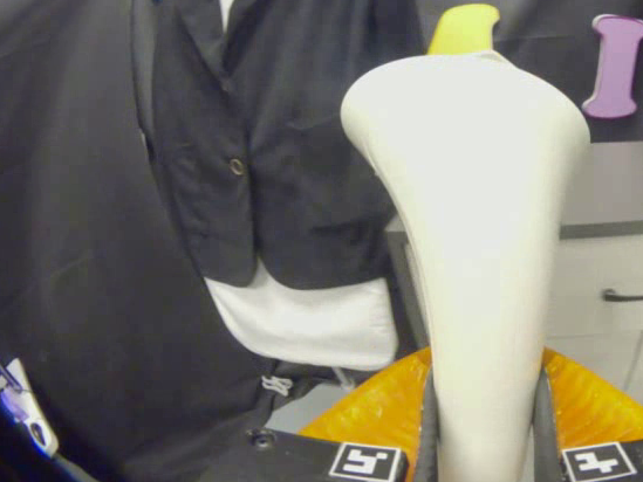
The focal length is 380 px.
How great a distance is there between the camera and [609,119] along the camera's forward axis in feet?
2.146

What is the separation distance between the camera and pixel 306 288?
0.534 meters

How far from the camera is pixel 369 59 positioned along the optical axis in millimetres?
402

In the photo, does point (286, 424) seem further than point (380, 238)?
Yes

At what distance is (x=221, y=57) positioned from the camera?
0.443m

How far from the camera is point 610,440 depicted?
6.0 cm

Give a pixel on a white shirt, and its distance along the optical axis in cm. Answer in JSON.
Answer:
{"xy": [306, 316], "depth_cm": 56.7}

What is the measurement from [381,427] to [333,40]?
0.443m

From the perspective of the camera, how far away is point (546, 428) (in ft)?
0.244

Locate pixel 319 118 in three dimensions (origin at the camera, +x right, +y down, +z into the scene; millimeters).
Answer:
(-11, -162, 432)

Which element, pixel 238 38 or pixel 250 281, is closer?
pixel 238 38

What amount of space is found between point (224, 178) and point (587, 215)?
449 mm

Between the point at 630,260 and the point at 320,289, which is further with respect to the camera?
the point at 320,289

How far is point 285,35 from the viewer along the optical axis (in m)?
0.410

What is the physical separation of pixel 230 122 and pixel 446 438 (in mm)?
480

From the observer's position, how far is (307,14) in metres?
0.388

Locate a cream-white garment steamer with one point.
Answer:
(470, 241)

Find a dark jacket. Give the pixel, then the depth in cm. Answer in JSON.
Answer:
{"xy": [282, 88], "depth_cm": 43.6}

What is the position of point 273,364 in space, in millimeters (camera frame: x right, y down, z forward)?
(-263, 609, 1589)

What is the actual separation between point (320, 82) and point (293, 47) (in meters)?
0.067
